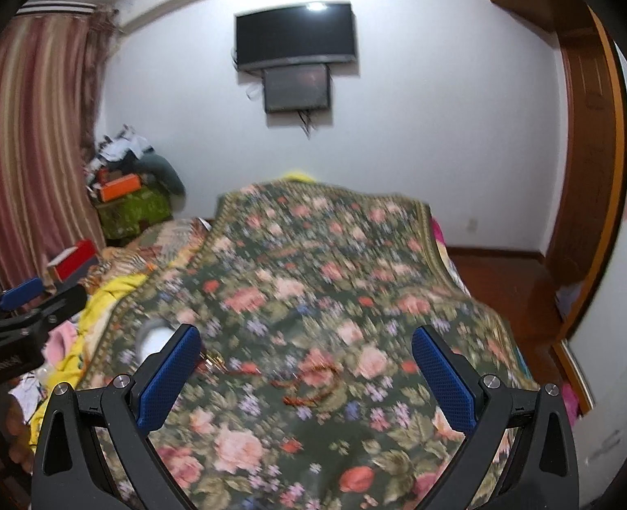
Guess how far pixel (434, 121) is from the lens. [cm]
Depth: 128.5 centimetres.
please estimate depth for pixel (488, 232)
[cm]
It's 158.9 centimetres away.
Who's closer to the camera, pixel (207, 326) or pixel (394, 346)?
Looks like pixel (394, 346).
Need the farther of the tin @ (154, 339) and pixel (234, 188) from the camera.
The more distant is pixel (234, 188).
